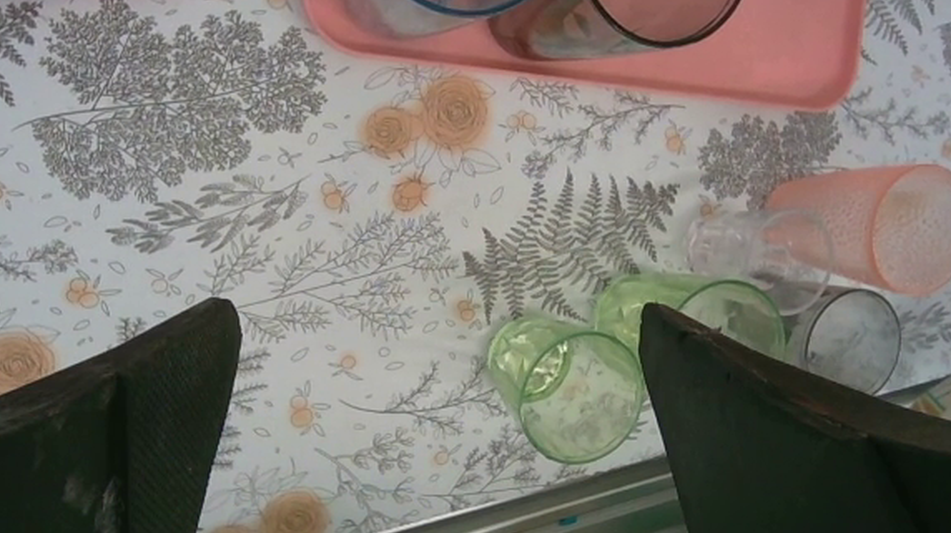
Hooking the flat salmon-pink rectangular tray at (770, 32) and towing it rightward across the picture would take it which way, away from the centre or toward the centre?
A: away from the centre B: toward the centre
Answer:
A: away from the centre
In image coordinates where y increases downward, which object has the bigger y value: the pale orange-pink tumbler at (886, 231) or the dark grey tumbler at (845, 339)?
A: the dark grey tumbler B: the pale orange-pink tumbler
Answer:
A: the dark grey tumbler
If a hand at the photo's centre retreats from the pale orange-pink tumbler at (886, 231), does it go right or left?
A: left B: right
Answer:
A: left
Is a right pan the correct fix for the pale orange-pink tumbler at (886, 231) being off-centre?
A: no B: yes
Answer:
B: yes
